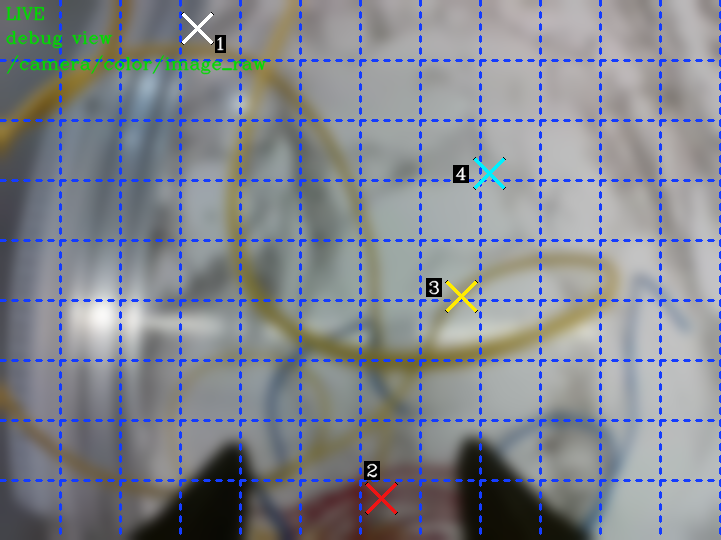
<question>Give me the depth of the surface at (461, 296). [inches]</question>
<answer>About 6.2in from the camera.</answer>
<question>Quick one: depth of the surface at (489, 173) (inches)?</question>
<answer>The depth is 6.6in.</answer>
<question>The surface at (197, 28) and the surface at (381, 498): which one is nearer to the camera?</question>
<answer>the surface at (381, 498)</answer>
